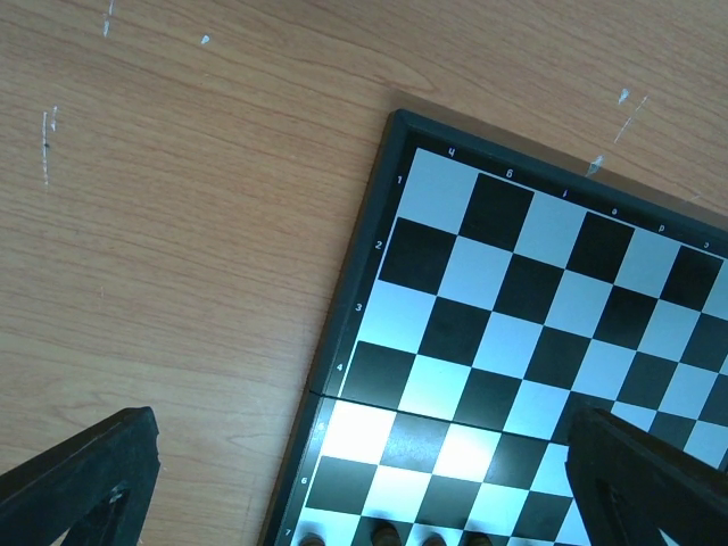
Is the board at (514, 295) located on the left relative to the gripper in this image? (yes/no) no
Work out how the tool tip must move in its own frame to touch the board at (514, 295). right 7.8 cm, down 3.4 cm, forward 13.2 cm
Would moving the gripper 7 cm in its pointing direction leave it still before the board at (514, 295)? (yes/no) yes
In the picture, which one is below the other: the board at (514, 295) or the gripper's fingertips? the gripper's fingertips
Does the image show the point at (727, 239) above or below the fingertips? above
